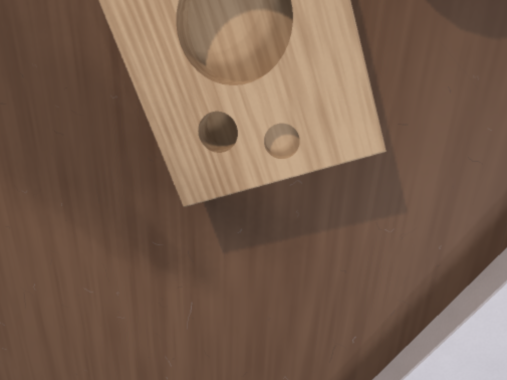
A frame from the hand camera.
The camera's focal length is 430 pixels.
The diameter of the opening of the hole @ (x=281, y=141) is 1 cm.
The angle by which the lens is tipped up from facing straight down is 22 deg.
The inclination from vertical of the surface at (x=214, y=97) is 90 deg.
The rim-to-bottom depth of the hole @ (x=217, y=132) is 1 cm.
